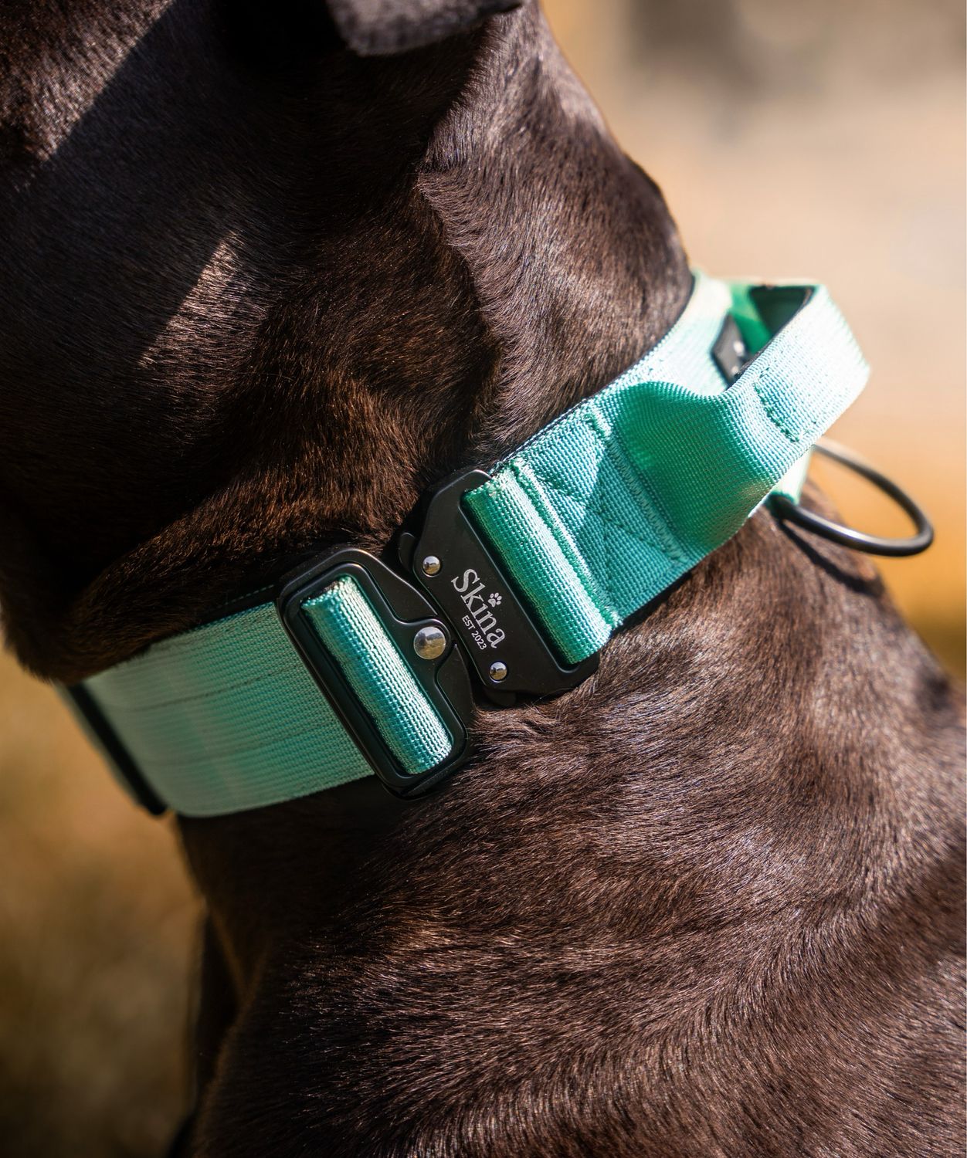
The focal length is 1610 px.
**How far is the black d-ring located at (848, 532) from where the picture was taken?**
Estimated at 41.5 centimeters.

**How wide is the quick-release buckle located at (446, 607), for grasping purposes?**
Something like 5.1 centimeters.

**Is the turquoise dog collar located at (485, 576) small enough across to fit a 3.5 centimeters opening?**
no

